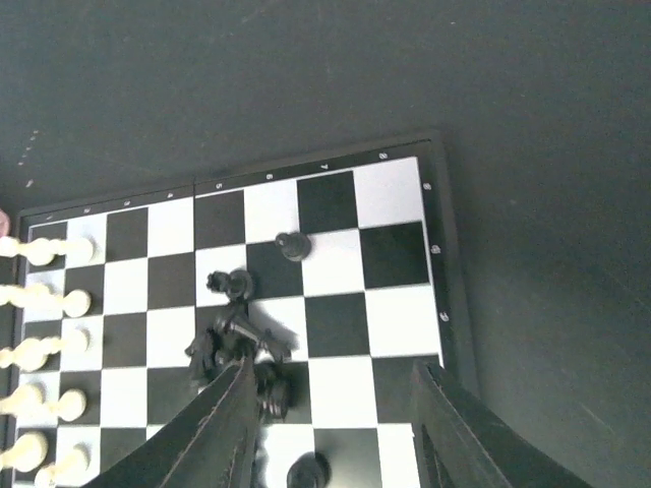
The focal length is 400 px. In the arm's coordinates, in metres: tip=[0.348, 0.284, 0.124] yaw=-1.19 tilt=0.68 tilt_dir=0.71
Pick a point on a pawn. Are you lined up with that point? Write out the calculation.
Pawn: at (27, 452)
Going straight down, the gripper lands at: (383, 352)
Gap right in the image ~ -0.203 m
Gap up in the image ~ -0.061 m
Image right, in the arm's axes = (cos(yaw), sin(yaw)) = (cos(-1.19), sin(-1.19)) = (0.372, -0.928)
Image up, in the arm's axes = (-sin(yaw), cos(yaw)) = (0.928, 0.372)
Move = gap right * image right + gap up * image up = -0.203 * (0.372, -0.928) + (-0.061) * (0.928, 0.372) = (-0.132, 0.166) m
Goal = tip + move = (0.348, 0.284) + (-0.132, 0.166) = (0.216, 0.450) m
Length of the move = sqrt((-0.132)**2 + 0.166**2) = 0.212 m
Lined up (within 0.02 m)? 0.212 >= 0.02, so no
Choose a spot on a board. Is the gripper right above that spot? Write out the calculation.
Board: at (373, 304)
Going straight down, the gripper lands at: (383, 352)
Gap right in the image ~ -0.005 m
Gap up in the image ~ 0.023 m
Image right, in the arm's axes = (cos(yaw), sin(yaw)) = (cos(-1.19), sin(-1.19)) = (0.372, -0.928)
Image up, in the arm's axes = (-sin(yaw), cos(yaw)) = (0.928, 0.372)
Move = gap right * image right + gap up * image up = -0.005 * (0.372, -0.928) + 0.023 * (0.928, 0.372) = (0.019, 0.013) m
Goal = tip + move = (0.348, 0.284) + (0.019, 0.013) = (0.367, 0.297) m
Length of the move = sqrt(0.019**2 + 0.013**2) = 0.023 m
Lined up (within 0.02 m)? 0.023 >= 0.02, so no
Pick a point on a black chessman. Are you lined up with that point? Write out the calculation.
Black chessman: at (295, 244)
Going straight down, the gripper lands at: (383, 352)
Gap right in the image ~ -0.044 m
Gap up in the image ~ 0.054 m
Image right, in the arm's axes = (cos(yaw), sin(yaw)) = (cos(-1.19), sin(-1.19)) = (0.372, -0.928)
Image up, in the arm's axes = (-sin(yaw), cos(yaw)) = (0.928, 0.372)
Move = gap right * image right + gap up * image up = -0.044 * (0.372, -0.928) + 0.054 * (0.928, 0.372) = (0.034, 0.061) m
Goal = tip + move = (0.348, 0.284) + (0.034, 0.061) = (0.382, 0.345) m
Length of the move = sqrt(0.034**2 + 0.061**2) = 0.070 m
Lined up (within 0.02 m)? 0.070 >= 0.02, so no
